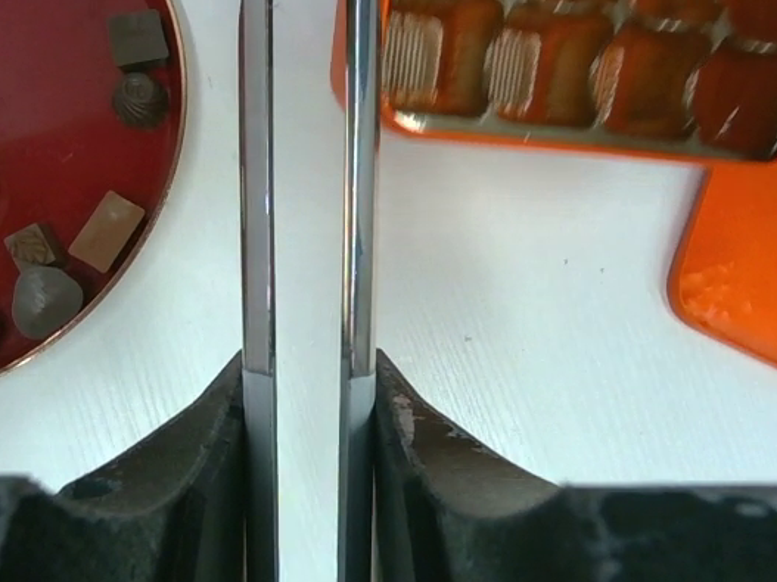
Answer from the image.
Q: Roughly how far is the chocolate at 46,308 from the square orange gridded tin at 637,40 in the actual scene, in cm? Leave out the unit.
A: 27.5
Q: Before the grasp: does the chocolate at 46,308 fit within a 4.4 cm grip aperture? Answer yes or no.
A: yes
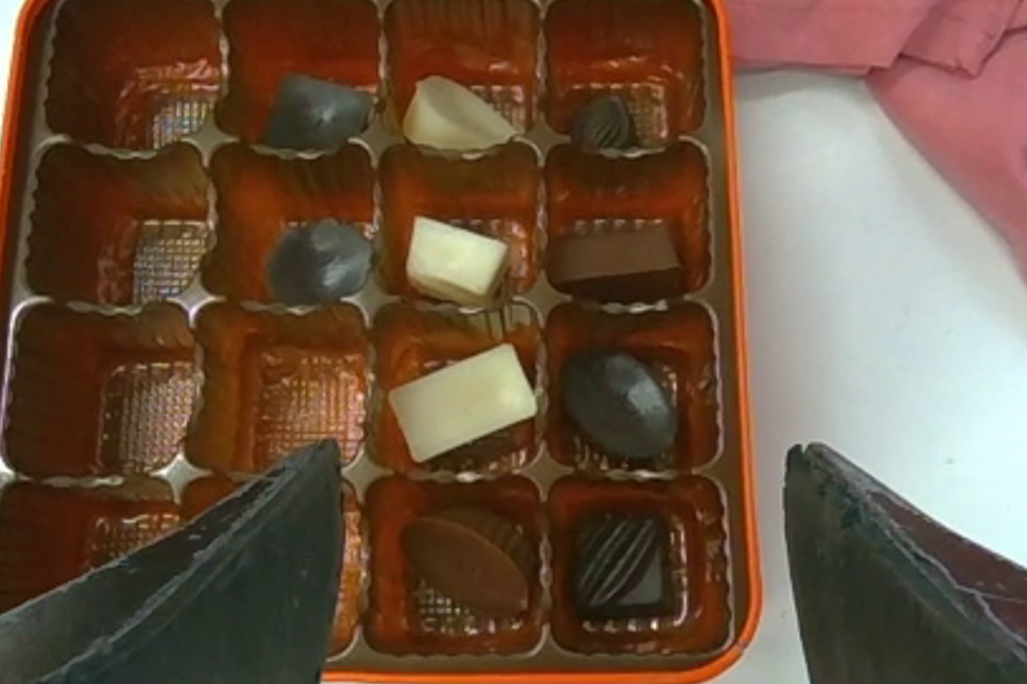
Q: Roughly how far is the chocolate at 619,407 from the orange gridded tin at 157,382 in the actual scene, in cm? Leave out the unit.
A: 12.5
